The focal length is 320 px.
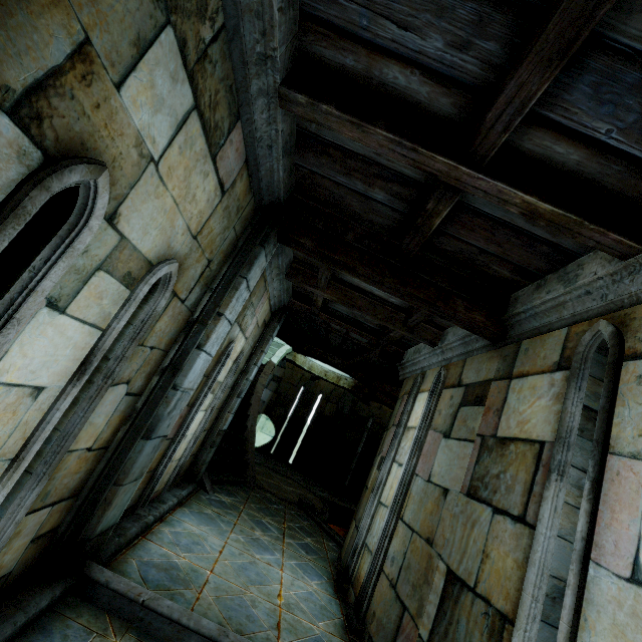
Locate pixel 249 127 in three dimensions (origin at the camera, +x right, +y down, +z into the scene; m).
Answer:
(-0.57, -1.53, 2.54)

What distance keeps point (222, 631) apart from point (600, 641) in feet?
9.27

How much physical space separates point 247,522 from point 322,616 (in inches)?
90.9

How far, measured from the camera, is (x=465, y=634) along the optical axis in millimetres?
2473

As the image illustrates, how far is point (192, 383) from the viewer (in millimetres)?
3436

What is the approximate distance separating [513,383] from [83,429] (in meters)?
3.83

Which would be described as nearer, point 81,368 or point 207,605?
point 81,368

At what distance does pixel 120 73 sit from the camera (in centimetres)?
137

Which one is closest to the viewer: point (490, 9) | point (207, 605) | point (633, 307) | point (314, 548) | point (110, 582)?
point (490, 9)

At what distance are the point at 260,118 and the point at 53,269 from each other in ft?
6.27

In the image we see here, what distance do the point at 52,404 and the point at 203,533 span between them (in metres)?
3.95

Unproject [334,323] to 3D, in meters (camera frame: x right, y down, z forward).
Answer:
(0.31, 0.06, 7.30)

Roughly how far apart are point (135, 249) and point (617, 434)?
3250 mm

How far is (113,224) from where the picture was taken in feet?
5.60

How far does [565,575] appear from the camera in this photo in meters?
2.08

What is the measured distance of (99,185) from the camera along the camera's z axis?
1.46 m

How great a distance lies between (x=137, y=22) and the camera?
134cm

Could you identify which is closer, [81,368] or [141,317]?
[81,368]

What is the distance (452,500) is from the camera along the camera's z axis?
3404 mm

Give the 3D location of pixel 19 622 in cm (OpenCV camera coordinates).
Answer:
(-200, 200, 213)

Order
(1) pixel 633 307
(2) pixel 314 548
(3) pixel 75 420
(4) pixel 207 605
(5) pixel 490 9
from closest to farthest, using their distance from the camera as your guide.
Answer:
(5) pixel 490 9, (3) pixel 75 420, (1) pixel 633 307, (4) pixel 207 605, (2) pixel 314 548

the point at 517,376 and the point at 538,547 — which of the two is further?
the point at 517,376

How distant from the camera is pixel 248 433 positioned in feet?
30.2
